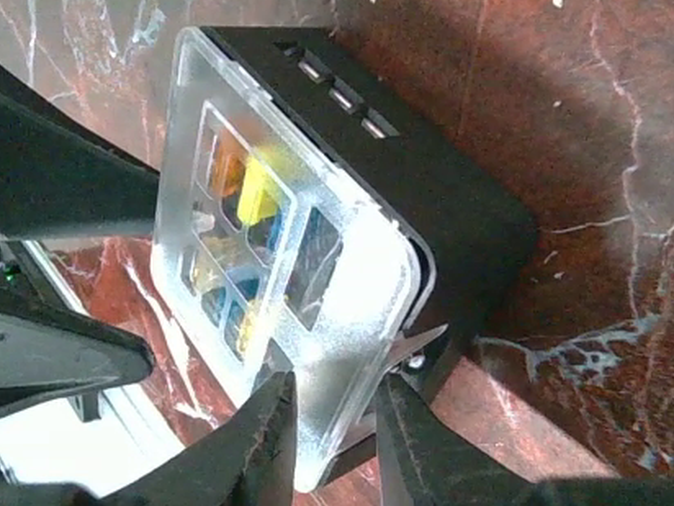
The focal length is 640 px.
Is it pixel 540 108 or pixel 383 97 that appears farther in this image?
pixel 383 97

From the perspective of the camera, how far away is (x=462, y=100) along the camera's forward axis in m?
0.14

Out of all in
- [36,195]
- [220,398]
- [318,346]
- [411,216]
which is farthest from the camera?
[220,398]

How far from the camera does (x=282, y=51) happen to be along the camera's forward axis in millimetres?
152

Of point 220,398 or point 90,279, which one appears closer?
point 220,398

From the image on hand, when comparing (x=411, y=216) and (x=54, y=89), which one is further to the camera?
(x=54, y=89)

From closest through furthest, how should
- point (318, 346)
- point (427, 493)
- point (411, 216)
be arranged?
point (427, 493)
point (411, 216)
point (318, 346)

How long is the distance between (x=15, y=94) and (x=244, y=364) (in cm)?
9.7

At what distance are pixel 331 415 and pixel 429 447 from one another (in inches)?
1.92

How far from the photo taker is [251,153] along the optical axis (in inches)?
5.62

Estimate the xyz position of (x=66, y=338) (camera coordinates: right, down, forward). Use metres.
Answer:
(-0.061, 0.019, 0.144)

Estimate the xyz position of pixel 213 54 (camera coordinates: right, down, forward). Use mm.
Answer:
(-27, -43, 143)

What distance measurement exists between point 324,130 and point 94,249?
254 millimetres

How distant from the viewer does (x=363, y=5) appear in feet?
0.51

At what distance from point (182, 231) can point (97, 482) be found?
0.36 meters

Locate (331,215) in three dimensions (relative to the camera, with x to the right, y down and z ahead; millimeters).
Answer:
(-1, -7, 125)

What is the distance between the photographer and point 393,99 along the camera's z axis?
0.495ft

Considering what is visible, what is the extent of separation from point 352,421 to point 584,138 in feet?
0.24

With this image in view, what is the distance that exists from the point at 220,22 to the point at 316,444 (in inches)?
5.24

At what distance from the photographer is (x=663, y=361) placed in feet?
0.38

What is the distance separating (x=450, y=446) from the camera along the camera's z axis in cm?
9.3

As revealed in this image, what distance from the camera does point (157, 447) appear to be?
345 mm

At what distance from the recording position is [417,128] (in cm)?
14.4
